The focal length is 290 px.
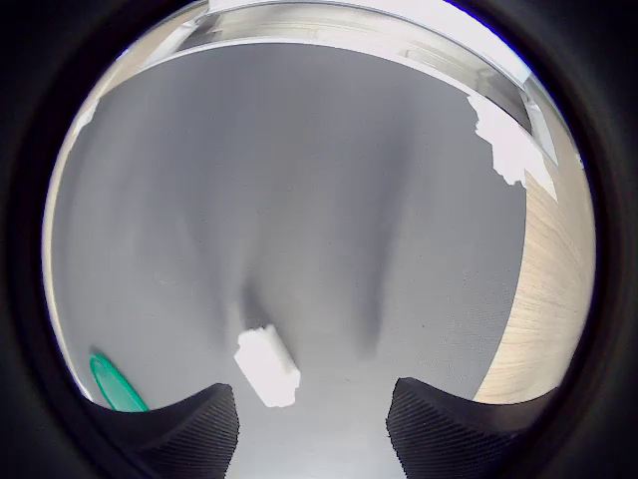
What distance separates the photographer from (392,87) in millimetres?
99

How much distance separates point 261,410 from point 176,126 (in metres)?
0.133

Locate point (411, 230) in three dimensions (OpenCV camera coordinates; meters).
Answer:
(0.033, -0.006, 0.100)

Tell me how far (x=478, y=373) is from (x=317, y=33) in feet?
0.660

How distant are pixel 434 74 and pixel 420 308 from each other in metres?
0.114

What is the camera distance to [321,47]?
0.098 meters

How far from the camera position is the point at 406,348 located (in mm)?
101

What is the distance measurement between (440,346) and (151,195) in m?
0.140

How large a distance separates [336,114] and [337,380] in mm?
105

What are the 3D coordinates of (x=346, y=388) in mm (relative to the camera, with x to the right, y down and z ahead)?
(10, 57, 101)

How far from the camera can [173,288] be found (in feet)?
0.323

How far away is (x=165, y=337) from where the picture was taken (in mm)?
99

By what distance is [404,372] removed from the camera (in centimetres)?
10.1

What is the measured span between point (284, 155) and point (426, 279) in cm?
7.0

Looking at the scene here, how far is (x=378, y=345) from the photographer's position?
0.330 feet

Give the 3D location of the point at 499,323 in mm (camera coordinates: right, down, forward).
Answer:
(87, 37, 102)

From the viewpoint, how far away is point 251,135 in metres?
0.098

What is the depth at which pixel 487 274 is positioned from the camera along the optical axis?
4.00 inches
